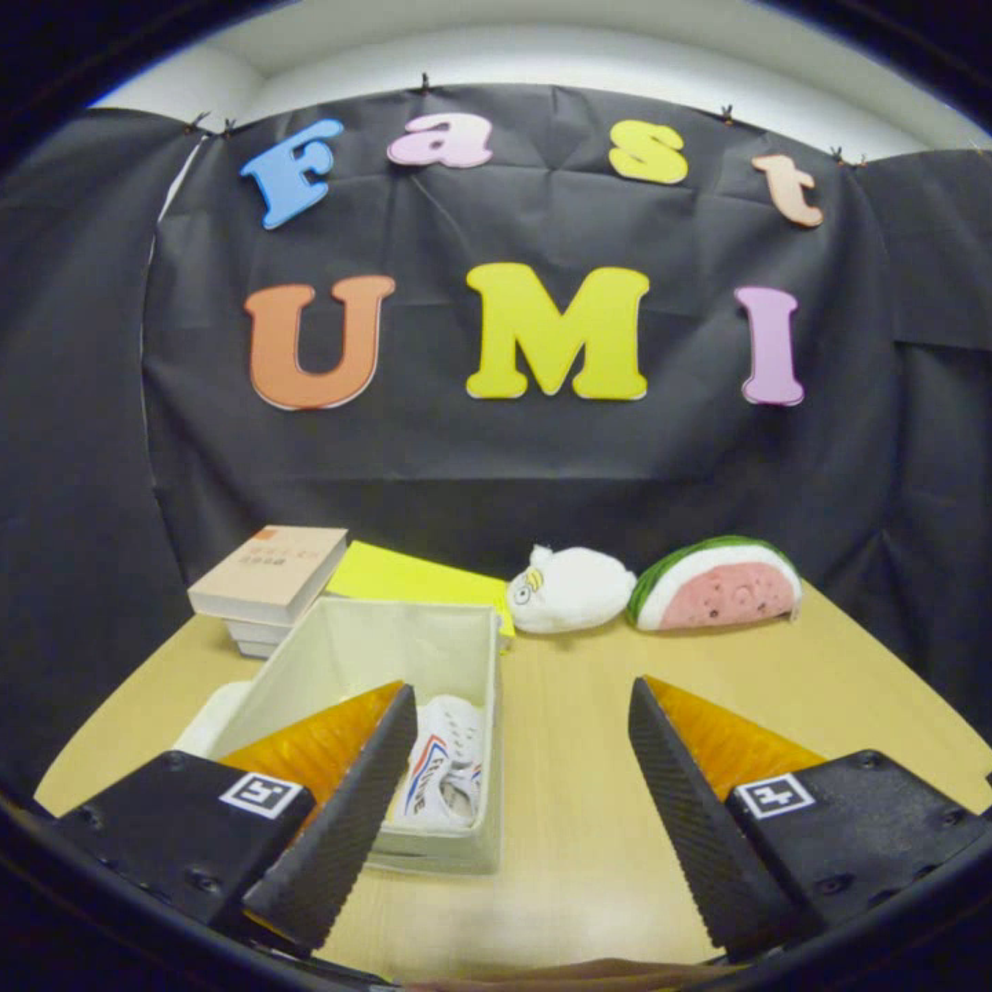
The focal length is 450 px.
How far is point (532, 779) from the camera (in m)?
0.354
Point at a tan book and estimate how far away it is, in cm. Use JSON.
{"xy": [261, 587], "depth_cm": 48.7}
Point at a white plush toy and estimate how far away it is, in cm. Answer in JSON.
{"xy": [573, 587], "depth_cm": 60.4}
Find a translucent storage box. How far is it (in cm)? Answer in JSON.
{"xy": [365, 642], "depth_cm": 42.6}
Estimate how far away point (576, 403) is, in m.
0.823
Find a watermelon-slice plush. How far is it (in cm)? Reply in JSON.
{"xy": [719, 583], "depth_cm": 60.9}
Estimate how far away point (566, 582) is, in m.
0.609
